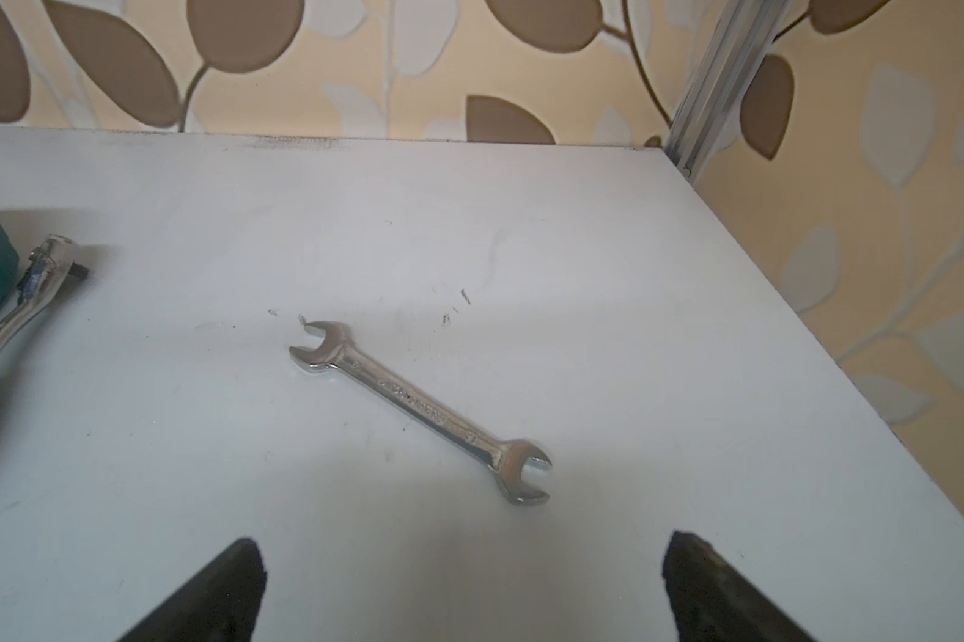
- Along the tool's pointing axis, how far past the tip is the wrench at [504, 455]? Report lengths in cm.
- 8.2 centimeters
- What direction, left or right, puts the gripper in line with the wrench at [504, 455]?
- right
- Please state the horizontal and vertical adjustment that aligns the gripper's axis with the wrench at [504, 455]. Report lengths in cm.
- 2.3 centimeters to the right, 4.2 centimeters down
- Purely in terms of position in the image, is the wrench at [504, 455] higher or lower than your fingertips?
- higher
